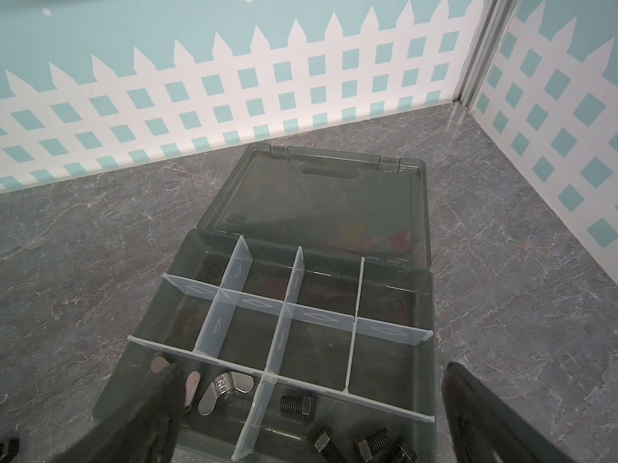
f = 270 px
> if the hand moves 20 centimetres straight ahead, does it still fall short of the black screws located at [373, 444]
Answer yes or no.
No.
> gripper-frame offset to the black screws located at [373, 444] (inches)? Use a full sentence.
In the end effector's own frame, reaching the black screws located at [373, 444] takes a move of 2.1 inches to the right, 7.1 inches down and 3.0 inches forward.
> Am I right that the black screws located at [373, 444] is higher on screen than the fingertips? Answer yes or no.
No.
